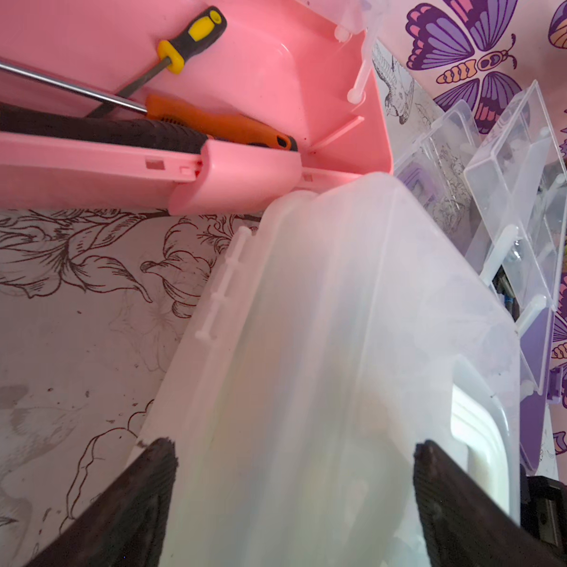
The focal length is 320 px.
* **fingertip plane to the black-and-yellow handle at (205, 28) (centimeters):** 19.0
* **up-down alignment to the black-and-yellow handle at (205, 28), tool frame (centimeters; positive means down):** -13.0
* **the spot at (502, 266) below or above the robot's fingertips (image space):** above
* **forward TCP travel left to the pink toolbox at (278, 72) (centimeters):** 24.5
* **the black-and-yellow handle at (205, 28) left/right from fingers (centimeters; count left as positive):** 5.9
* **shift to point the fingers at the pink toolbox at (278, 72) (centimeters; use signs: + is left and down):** 1.5, -11.1
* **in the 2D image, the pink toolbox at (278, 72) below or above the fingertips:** above
